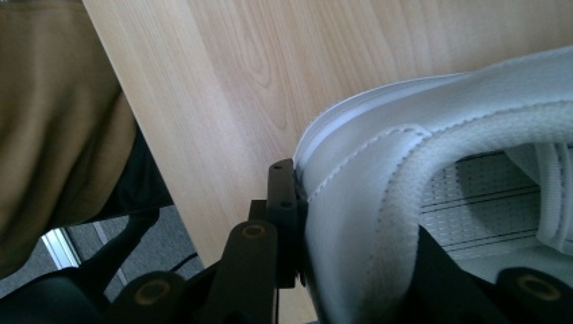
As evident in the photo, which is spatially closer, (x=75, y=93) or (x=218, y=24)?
(x=218, y=24)

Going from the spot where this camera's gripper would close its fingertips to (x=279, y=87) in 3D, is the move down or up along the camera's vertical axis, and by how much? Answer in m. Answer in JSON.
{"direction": "up", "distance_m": 0.067}

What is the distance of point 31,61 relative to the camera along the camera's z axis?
24.7cm

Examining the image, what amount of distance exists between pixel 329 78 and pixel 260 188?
10.8cm

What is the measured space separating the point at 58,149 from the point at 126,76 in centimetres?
10.7

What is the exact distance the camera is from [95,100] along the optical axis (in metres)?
0.28

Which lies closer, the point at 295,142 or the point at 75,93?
the point at 295,142

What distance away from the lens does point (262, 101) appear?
242mm

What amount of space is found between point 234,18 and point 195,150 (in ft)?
0.37

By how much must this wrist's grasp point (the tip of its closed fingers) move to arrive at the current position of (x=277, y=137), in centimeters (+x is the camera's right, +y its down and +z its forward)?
(-1.6, -2.7, 13.4)

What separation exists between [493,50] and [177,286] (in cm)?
26.1

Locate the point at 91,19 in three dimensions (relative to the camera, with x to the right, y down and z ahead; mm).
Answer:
(-171, -125, 255)

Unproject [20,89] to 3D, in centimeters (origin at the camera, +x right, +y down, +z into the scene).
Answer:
(-22.3, -6.1, 24.6)

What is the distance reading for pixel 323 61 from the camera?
0.23 m

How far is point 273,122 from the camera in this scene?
0.802 feet

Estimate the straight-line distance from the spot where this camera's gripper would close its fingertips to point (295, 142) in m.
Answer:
0.14

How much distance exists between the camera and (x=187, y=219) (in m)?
0.27

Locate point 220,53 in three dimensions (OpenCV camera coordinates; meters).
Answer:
(-0.053, -0.088, 0.237)

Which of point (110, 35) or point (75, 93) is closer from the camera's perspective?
point (110, 35)

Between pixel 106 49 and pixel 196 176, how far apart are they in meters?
0.13

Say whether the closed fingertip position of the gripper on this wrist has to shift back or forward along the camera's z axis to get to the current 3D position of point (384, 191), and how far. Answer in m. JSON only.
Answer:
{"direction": "back", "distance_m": 0.054}

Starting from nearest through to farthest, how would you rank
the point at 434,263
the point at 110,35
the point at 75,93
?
the point at 434,263
the point at 110,35
the point at 75,93

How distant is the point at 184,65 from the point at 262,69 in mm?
66

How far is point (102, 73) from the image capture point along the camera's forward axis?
276 mm

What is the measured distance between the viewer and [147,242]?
99.7 cm

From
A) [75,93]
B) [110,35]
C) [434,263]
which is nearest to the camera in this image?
[434,263]

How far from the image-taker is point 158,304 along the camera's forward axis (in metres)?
0.06
